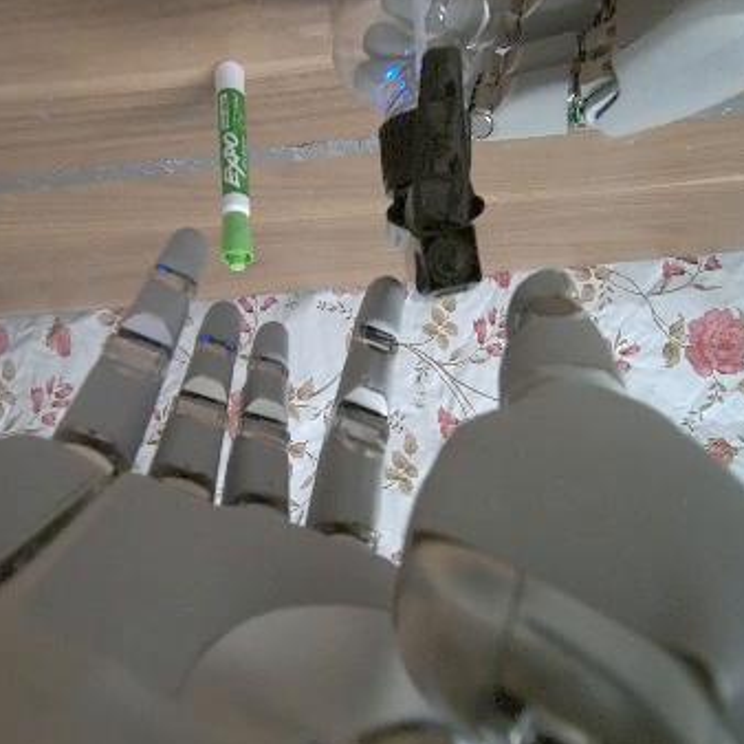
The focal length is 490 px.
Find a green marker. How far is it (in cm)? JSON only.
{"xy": [234, 133], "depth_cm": 28.8}
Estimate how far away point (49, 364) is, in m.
0.64
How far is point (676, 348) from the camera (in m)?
0.62
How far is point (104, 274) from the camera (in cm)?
53.9
